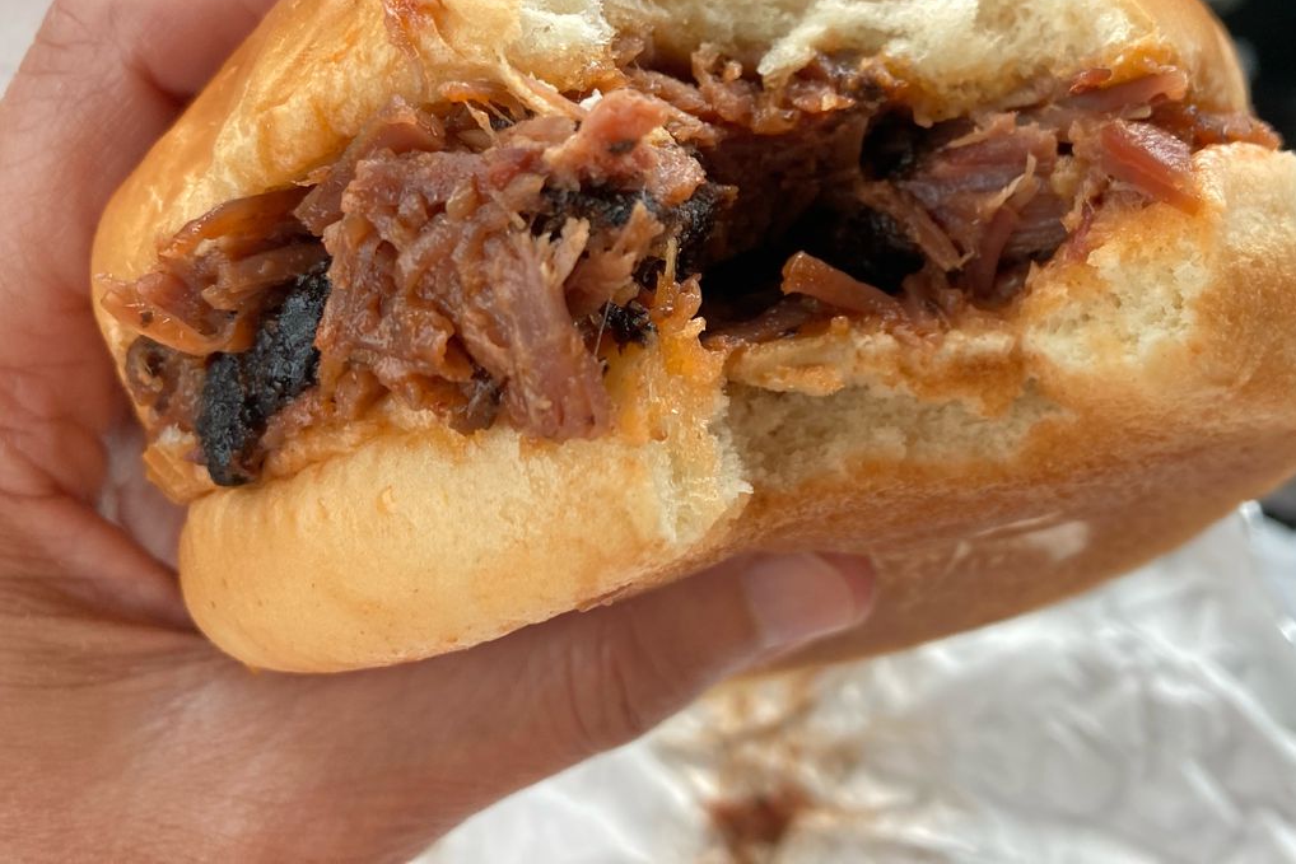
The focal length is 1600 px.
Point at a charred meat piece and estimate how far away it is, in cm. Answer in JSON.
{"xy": [260, 382], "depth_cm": 13.9}
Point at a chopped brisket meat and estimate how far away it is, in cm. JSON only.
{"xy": [624, 242], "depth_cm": 12.7}
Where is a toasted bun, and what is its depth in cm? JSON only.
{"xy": [807, 411], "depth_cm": 14.7}
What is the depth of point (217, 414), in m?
0.142
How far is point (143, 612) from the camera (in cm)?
17.1
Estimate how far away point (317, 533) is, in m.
0.133
